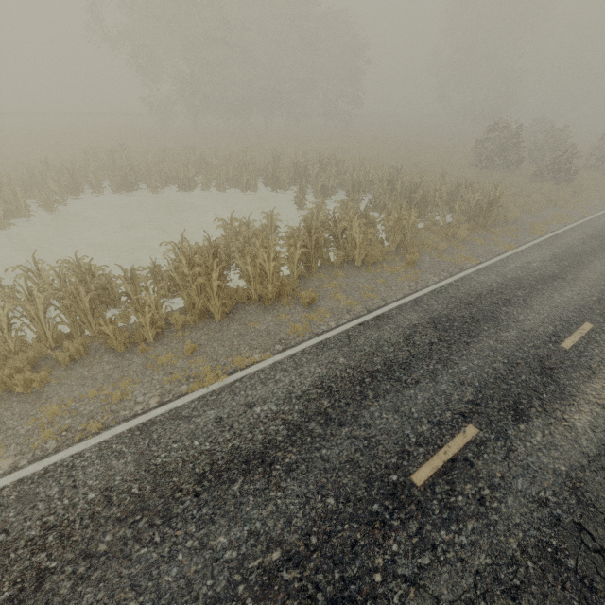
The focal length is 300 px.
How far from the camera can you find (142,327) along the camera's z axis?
7.32 m

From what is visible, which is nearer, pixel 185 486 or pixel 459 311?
pixel 185 486

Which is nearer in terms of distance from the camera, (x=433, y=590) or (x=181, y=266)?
(x=433, y=590)

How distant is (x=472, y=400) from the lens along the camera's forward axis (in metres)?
6.25

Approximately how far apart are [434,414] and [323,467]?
2.48 m

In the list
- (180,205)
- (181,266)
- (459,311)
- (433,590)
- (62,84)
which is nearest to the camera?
(433,590)

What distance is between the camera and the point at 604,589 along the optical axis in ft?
13.1

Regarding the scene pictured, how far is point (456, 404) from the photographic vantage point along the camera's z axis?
243 inches

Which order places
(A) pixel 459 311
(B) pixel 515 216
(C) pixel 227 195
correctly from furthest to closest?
1. (C) pixel 227 195
2. (B) pixel 515 216
3. (A) pixel 459 311

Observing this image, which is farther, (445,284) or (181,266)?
(445,284)

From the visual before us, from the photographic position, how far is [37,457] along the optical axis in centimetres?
520

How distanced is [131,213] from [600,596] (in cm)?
2020

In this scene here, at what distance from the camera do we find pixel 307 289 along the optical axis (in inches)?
386

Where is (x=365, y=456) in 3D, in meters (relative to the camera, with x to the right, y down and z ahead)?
(1.09, 2.65, 5.23)

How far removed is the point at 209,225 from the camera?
1563 centimetres

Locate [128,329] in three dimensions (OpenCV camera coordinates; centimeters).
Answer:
(-461, 71, 799)

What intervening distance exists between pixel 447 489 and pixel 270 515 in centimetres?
282

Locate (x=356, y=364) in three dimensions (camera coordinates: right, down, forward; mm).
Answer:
(1256, 1431, 6992)

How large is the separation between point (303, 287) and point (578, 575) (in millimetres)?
8033

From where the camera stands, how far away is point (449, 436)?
5.58m

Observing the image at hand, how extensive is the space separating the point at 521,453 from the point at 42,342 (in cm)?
1026

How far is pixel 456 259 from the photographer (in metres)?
11.7
